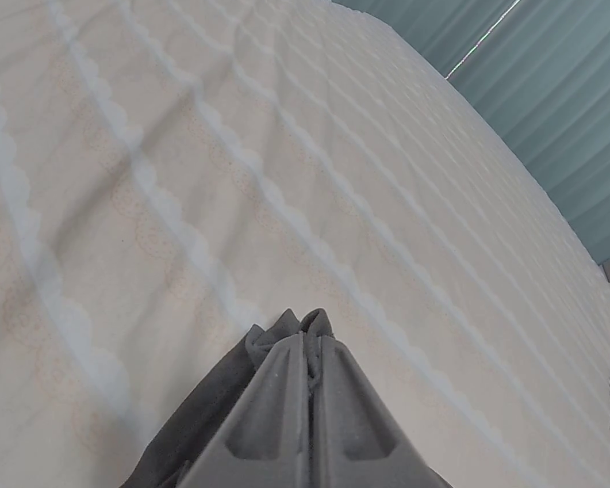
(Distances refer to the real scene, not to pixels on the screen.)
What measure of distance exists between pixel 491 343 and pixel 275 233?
25.1 cm

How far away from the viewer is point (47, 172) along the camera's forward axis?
129 mm

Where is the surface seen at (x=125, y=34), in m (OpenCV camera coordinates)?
(-0.171, -0.187, 0.208)

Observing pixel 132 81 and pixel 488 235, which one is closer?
pixel 132 81

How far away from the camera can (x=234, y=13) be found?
332 millimetres

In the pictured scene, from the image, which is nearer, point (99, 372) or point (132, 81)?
point (99, 372)

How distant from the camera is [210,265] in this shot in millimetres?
168

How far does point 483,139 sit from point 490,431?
0.77m

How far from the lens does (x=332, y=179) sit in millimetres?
264

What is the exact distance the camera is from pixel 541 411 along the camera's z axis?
26.8 cm

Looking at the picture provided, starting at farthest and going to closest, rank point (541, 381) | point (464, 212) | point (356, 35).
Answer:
point (356, 35), point (464, 212), point (541, 381)

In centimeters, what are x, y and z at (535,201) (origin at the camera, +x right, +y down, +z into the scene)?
(68.3, -10.2, 74.0)

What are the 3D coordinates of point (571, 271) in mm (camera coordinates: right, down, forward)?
(688, 102, 619)

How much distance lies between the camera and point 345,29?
0.58 m

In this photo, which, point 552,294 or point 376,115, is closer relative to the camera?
point 376,115

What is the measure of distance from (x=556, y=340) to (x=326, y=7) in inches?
34.47

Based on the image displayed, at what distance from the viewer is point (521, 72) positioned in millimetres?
1024

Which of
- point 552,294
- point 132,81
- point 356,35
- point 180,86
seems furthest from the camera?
point 356,35

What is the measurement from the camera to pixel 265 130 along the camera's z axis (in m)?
0.24

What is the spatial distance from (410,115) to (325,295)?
16.23 inches

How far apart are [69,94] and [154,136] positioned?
0.231ft

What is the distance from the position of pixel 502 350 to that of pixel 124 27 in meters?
0.51

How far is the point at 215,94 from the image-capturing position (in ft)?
0.77
